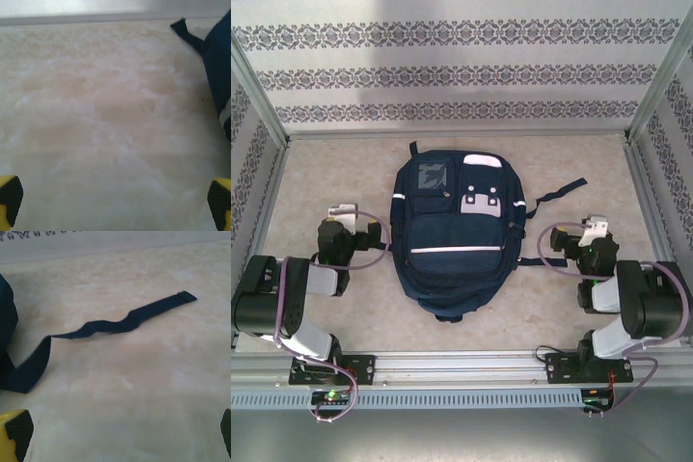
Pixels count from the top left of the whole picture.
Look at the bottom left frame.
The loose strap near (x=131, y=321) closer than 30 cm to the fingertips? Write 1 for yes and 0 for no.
1
